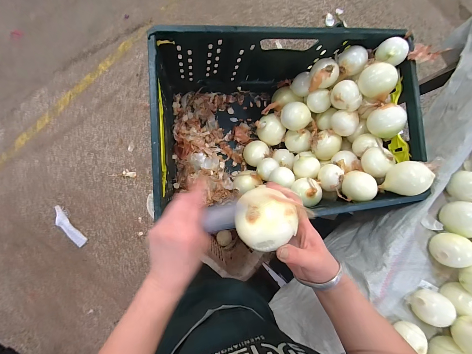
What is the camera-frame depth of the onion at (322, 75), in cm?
55.9
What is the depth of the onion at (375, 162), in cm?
51.3
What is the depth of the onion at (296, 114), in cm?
63.4
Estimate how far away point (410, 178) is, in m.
0.44
